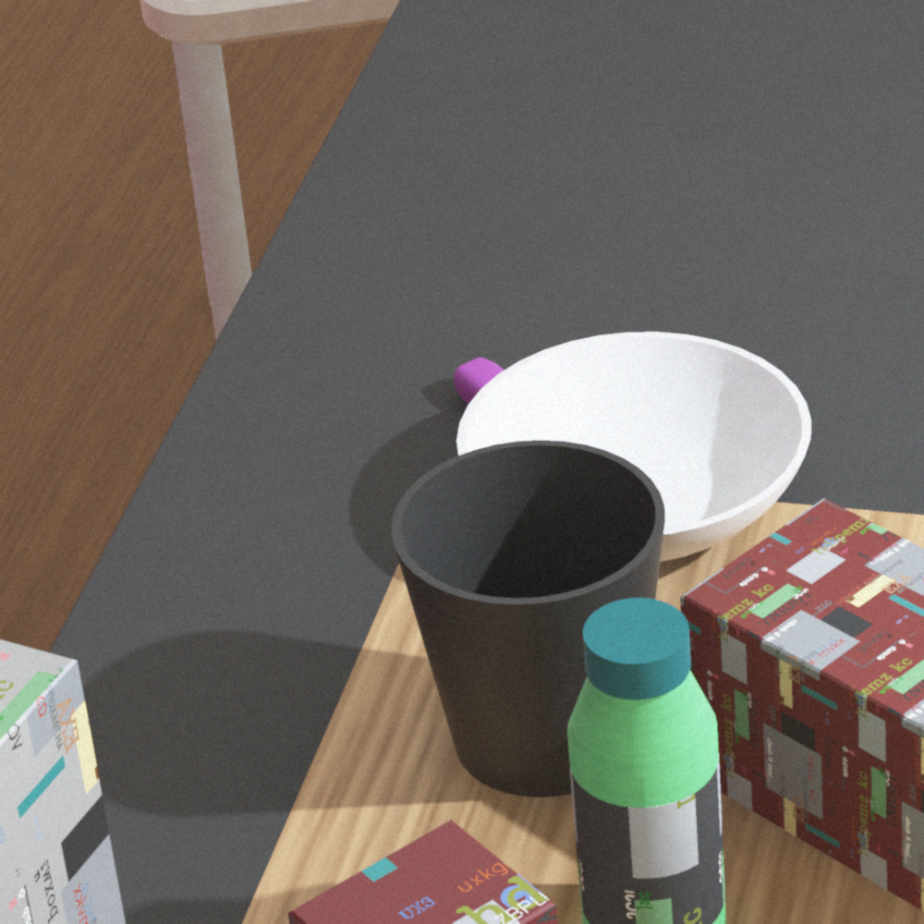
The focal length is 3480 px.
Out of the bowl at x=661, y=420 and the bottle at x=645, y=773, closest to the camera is the bottle.
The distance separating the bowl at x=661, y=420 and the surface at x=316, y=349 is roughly 149 mm.
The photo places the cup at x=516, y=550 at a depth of 1128 mm.
